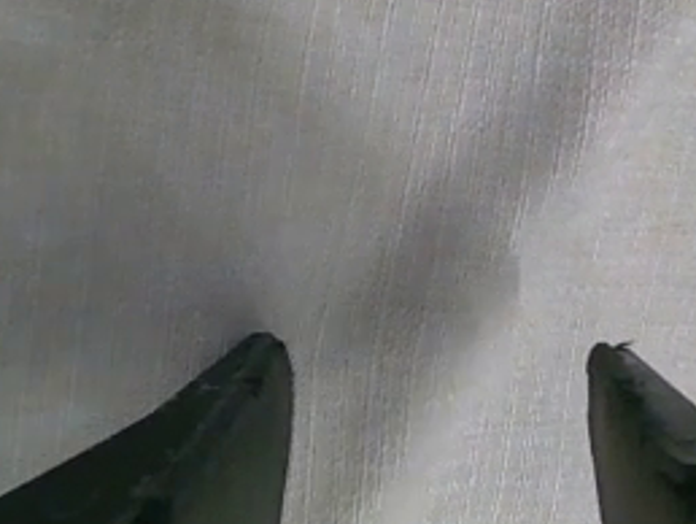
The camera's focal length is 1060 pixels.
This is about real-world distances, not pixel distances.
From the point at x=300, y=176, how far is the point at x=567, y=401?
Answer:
Approximately 6.7 centimeters.
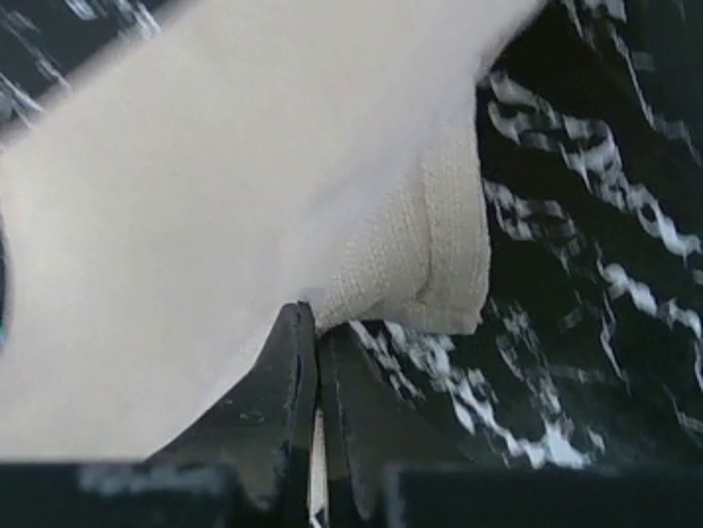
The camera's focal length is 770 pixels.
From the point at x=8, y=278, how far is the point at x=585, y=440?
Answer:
Approximately 44.7 centimeters.
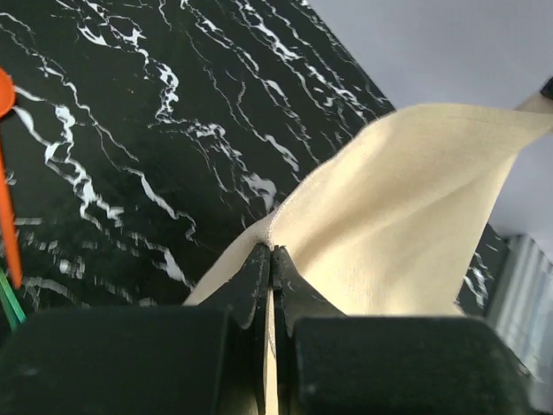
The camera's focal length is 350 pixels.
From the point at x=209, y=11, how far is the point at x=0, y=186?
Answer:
Approximately 28.4 centimeters.
